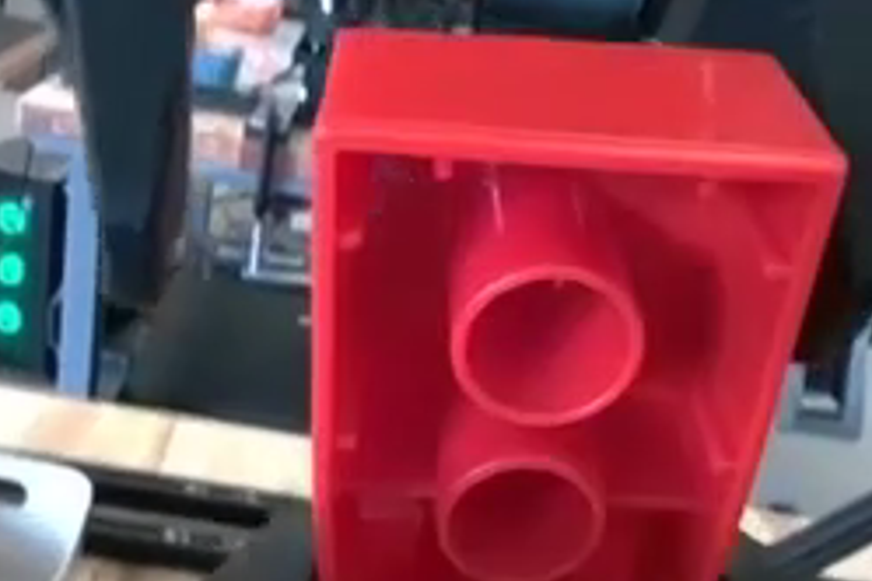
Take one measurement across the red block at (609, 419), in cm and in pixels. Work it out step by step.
Actual size ≈ 3.2 cm
Edges: (318, 410), (769, 425)
Size in the image = sqrt((769 - 318)^2 + (425 - 410)^2) = 451 px
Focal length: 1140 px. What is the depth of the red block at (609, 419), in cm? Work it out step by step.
Distance from the camera = focal length * actual size / size in the image = 1140 * 3.2 / 451 = 8.1 cm
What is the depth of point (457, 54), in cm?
8.1
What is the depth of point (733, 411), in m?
0.080
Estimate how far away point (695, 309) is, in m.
0.079
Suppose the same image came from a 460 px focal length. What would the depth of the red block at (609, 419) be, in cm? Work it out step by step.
Distance from the camera = focal length * actual size / size in the image = 460 * 3.2 / 451 = 3.3 cm
